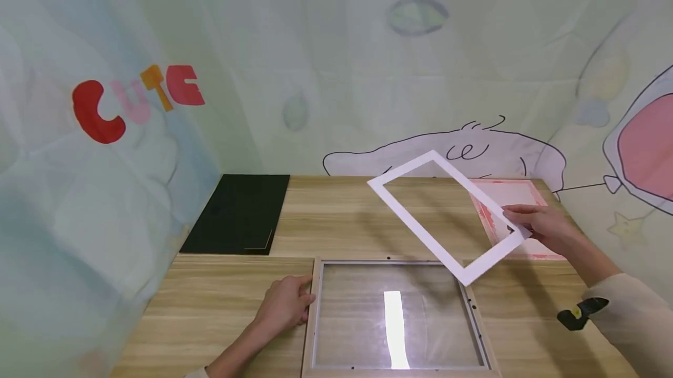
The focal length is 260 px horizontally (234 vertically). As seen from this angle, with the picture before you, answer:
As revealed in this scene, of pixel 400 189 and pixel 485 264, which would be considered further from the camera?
pixel 400 189

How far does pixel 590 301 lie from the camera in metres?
0.395

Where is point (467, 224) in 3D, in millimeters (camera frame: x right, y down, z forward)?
(316, 102, 671)

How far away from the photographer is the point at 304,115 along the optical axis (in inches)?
25.18

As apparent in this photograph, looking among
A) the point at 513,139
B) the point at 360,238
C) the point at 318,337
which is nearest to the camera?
the point at 318,337

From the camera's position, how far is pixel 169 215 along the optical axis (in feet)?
1.844

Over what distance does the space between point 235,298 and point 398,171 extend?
1.502 ft

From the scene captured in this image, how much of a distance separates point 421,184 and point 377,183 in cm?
26.3

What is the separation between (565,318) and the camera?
42.8cm

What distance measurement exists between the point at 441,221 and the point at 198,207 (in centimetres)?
62.7

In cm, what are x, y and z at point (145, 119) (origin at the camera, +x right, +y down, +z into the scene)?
(-38.3, -14.8, 49.0)

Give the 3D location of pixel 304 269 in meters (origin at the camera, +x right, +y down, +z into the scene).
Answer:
(-0.091, 0.193, 0.554)

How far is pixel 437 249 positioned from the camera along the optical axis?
0.485m

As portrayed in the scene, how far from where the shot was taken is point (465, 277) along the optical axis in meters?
0.454

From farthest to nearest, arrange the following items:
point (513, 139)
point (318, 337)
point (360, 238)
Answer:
1. point (513, 139)
2. point (360, 238)
3. point (318, 337)

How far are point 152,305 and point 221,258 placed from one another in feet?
0.488

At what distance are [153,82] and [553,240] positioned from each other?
838mm

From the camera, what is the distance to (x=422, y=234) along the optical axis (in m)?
0.503

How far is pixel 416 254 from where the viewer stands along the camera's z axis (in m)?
0.574

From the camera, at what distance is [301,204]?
698 mm

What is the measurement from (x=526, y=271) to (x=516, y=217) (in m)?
0.156

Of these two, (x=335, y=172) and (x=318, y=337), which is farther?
(x=335, y=172)

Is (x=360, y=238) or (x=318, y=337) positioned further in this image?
(x=360, y=238)
